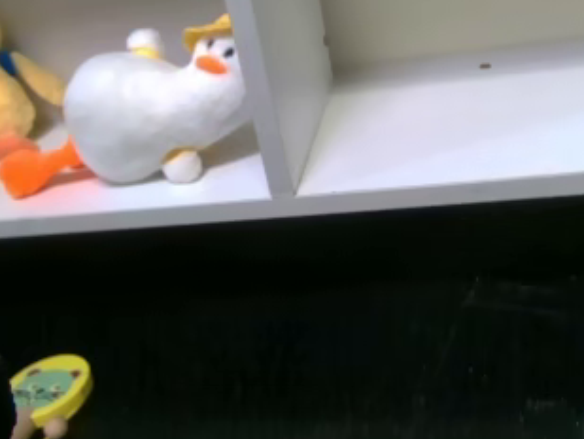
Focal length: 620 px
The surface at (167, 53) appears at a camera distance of 0.39 m.
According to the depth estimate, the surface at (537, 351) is 0.32 m from the camera.
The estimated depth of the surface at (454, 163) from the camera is 0.32 m.
